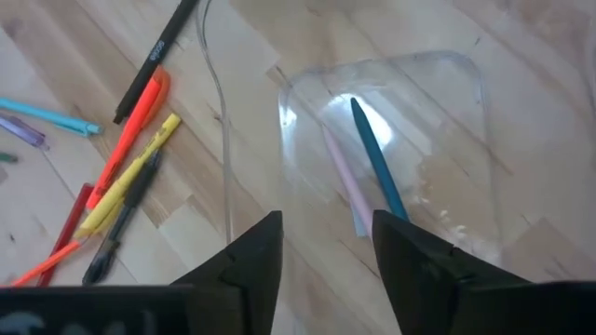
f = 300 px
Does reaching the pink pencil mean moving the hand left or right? My answer: right.
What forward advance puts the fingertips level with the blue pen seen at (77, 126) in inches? Something like 6.8 inches.
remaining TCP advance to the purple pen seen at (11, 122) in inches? Approximately 7.6 inches.
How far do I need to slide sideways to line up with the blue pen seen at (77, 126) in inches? Roughly 8.3 inches to the left for the blue pen seen at (77, 126).
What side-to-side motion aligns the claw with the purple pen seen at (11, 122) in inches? Roughly 11.4 inches to the left for the purple pen seen at (11, 122).
